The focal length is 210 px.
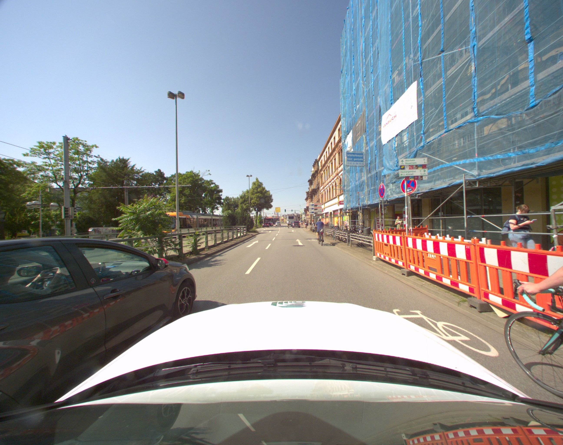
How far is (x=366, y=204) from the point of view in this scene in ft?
52.1

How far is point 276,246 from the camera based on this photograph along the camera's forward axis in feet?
44.4

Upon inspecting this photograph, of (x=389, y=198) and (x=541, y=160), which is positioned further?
(x=389, y=198)

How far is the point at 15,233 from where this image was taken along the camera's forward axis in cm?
3145

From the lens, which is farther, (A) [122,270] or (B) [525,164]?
(B) [525,164]

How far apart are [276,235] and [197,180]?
40920 millimetres

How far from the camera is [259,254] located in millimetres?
10505

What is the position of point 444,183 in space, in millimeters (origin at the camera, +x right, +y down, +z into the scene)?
(6099, -1433, 8081)

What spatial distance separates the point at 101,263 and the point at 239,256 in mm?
8172

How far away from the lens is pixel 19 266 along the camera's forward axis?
1.59 metres

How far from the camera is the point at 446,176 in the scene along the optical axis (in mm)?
7889

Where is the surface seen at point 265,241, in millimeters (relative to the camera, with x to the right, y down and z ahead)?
(-1604, 1662, 17168)

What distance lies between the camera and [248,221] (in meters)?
30.5

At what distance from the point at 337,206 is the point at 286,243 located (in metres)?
20.5

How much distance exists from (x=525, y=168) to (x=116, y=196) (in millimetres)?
38157

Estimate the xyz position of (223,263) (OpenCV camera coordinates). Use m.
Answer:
(-2.49, 1.70, 8.52)

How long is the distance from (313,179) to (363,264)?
185 feet

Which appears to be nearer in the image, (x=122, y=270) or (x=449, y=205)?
(x=122, y=270)

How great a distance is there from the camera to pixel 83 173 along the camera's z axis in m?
39.1

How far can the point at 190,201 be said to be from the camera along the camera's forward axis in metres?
51.4

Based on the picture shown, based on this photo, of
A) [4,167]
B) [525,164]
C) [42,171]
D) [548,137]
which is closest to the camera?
[548,137]

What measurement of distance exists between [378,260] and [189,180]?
166 ft

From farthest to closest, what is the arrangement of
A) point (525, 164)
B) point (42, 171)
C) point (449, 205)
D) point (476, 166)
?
1. point (42, 171)
2. point (449, 205)
3. point (476, 166)
4. point (525, 164)
